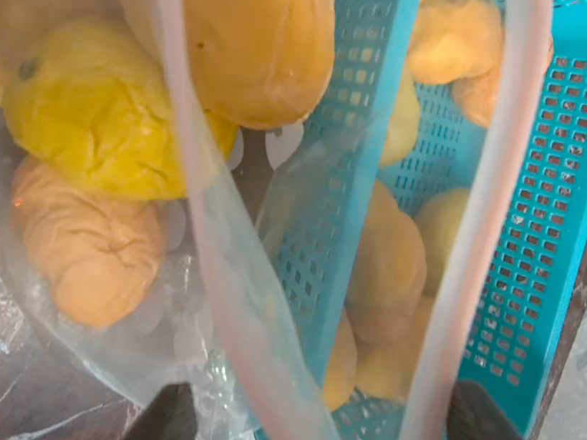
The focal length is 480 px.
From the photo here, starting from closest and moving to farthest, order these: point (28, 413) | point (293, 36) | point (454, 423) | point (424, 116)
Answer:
1. point (454, 423)
2. point (293, 36)
3. point (28, 413)
4. point (424, 116)

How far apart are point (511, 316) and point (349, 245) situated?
0.254 metres

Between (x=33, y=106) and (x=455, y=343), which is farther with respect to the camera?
(x=33, y=106)

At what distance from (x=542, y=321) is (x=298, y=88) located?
0.322 meters

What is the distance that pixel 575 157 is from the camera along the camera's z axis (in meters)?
0.368

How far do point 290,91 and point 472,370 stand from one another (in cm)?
34.1

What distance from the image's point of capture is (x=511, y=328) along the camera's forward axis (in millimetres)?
406

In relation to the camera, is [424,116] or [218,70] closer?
[218,70]

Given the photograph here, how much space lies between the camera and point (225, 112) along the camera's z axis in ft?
0.558

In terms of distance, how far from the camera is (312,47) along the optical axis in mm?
164

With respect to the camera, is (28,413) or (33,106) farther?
(28,413)

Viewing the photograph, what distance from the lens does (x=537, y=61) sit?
95 mm

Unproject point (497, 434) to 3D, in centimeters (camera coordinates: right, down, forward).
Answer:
(3.3, 3.1, 8.1)

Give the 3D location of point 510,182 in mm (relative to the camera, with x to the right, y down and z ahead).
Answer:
(48, -8, 104)

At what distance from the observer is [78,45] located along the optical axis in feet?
0.517

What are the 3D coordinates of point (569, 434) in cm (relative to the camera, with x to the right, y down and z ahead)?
(41.4, 29.4, 75.6)

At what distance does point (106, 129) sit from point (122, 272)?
0.071 metres

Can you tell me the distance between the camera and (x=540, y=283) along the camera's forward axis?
39.1cm

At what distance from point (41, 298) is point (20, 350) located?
0.027 metres

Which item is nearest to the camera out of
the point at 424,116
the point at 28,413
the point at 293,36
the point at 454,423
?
the point at 454,423

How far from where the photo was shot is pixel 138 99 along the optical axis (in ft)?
0.513

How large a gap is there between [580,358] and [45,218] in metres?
0.808

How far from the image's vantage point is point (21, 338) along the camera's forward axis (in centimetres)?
25.8
